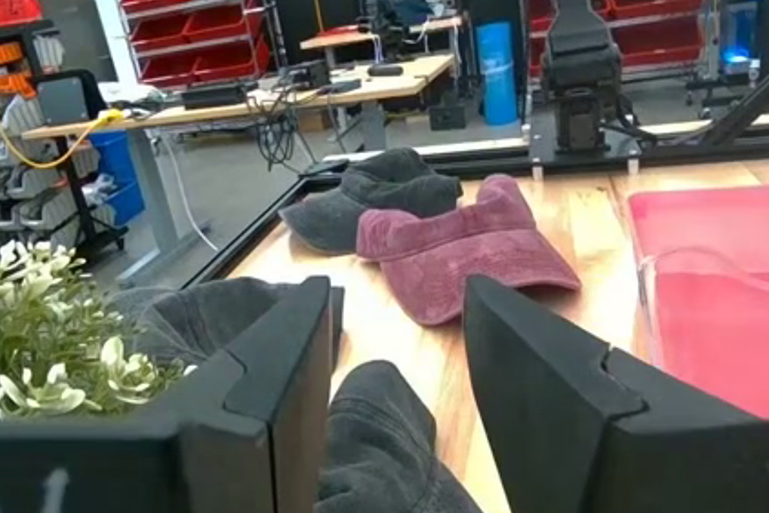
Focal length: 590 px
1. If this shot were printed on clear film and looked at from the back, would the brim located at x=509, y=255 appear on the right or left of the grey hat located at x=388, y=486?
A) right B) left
B
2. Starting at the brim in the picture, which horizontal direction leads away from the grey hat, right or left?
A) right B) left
A
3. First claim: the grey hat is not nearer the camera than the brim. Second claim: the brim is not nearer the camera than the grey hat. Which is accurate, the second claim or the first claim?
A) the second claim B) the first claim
A
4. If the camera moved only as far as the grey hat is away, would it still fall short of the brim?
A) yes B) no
A
